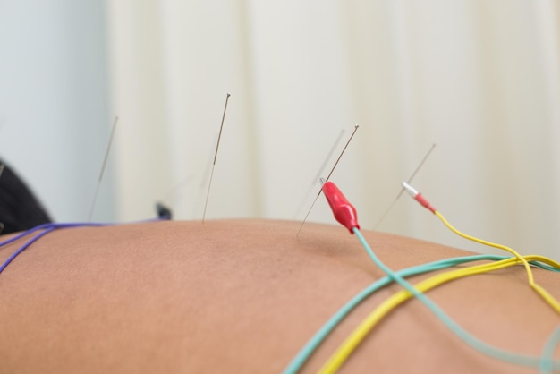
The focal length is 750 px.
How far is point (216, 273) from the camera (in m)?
0.238
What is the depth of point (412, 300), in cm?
21.5
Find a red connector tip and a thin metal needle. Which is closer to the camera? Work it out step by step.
Red connector tip: pixel (341, 207), depth ≈ 24.2 cm
Thin metal needle: pixel (215, 157), depth ≈ 30.9 cm
Depths: 24.2 < 30.9
Answer: red connector tip
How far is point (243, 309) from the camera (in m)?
0.221
